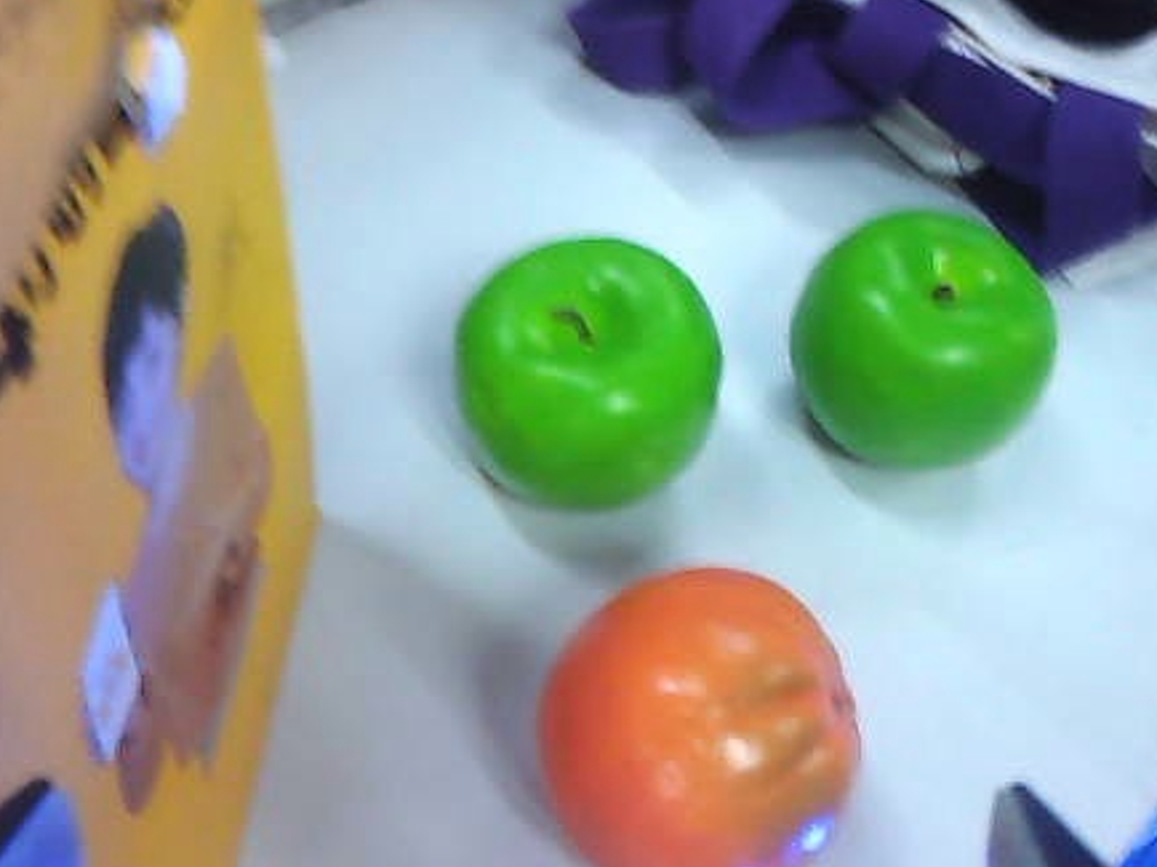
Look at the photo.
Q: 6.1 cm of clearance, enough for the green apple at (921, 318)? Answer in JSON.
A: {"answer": false}
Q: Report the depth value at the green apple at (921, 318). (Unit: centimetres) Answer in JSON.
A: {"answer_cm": 35.1}
